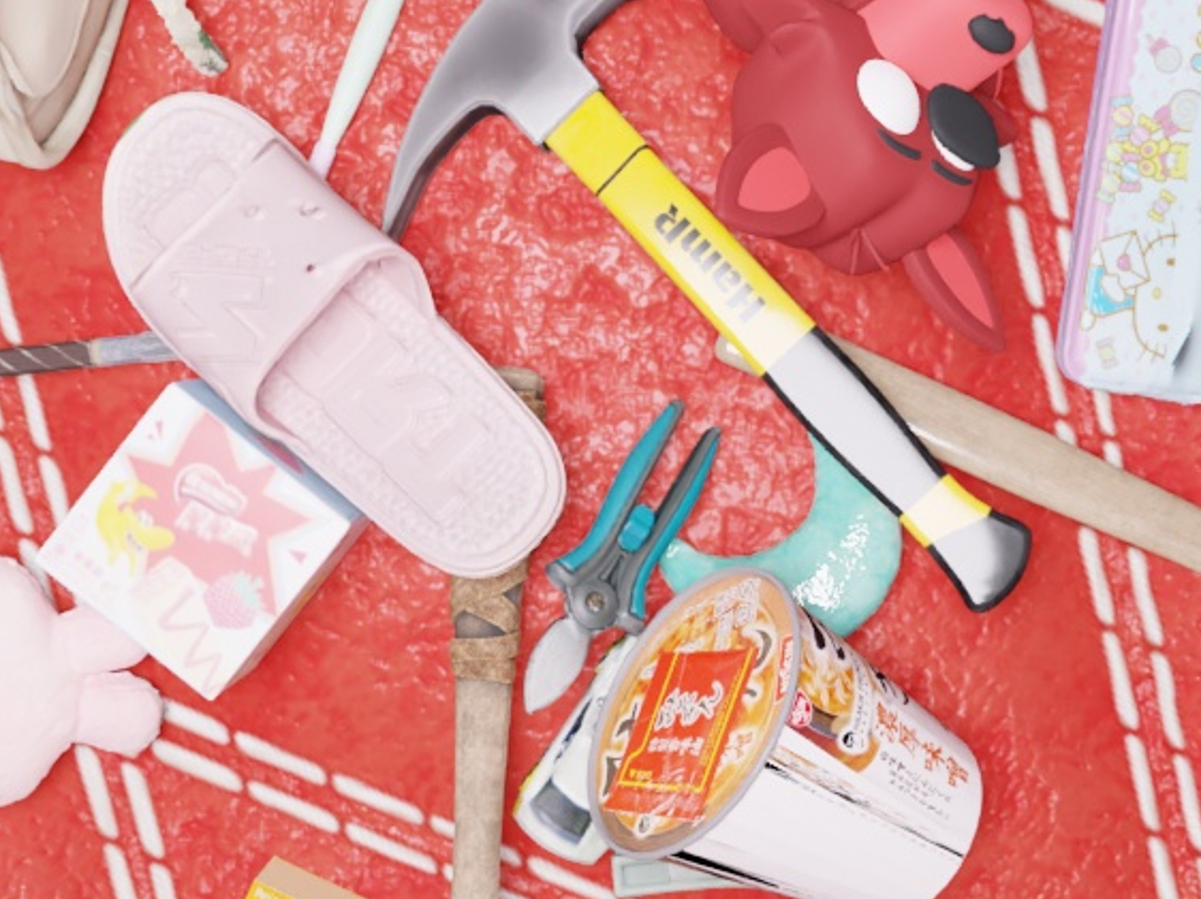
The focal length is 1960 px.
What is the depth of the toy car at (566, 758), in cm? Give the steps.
Edges: (621, 637), (590, 863)
Physical size ~ 9.8 cm
Size in pixels = sqrt((621 - 590)**2 + (863 - 637)**2) = 228 px
Distance = focal length * physical size / size in pixels = 1960 * 9.8 / 228 = 84.2 cm
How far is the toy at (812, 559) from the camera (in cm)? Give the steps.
Edges: (671, 590), (844, 466)
Physical size ~ 9.0 cm
Size in pixels = sqrt((844 - 671)**2 + (590 - 466)**2) = 213 px
Distance = focal length * physical size / size in pixels = 1960 * 9.0 / 213 = 82.8 cm
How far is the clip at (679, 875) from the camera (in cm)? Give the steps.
Edges: (611, 871), (749, 886)
Physical size ~ 6.0 cm
Size in pixels = sqrt((749 - 611)**2 + (886 - 871)**2) = 139 px
Distance = focal length * physical size / size in pixels = 1960 * 6.0 / 139 = 84.6 cm
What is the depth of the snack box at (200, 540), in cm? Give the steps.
Edges: (278, 444), (128, 635)
Physical size ~ 10.0 cm
Size in pixels = sqrt((278 - 128)**2 + (635 - 444)**2) = 243 px
Distance = focal length * physical size / size in pixels = 1960 * 10.0 / 243 = 80.7 cm
